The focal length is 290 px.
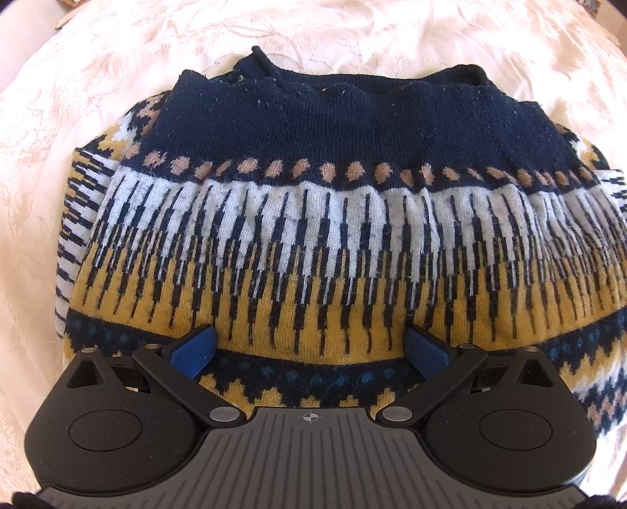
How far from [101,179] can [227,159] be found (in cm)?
9.3

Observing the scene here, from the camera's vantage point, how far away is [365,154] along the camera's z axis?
5.98 inches

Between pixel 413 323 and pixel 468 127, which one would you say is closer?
pixel 413 323

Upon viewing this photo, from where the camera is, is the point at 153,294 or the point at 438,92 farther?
the point at 438,92

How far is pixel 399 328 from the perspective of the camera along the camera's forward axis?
4.90 inches

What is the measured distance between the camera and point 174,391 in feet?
0.22

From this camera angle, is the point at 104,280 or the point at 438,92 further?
the point at 438,92

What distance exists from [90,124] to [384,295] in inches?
10.16

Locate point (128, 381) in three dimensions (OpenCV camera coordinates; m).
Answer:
(-0.061, 0.040, 0.078)

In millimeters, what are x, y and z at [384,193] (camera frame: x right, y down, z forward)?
(37, -34, 141)

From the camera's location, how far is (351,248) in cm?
13.5

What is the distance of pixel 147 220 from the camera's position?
0.480ft

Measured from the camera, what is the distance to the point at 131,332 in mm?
131

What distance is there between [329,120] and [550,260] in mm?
153

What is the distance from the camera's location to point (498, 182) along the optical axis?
142 millimetres

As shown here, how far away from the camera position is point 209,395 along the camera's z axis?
2.65 inches

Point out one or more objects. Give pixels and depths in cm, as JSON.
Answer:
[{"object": "cream embroidered bedspread", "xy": [98, 79], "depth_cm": 20.0}]

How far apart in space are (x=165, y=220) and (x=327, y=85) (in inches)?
5.49
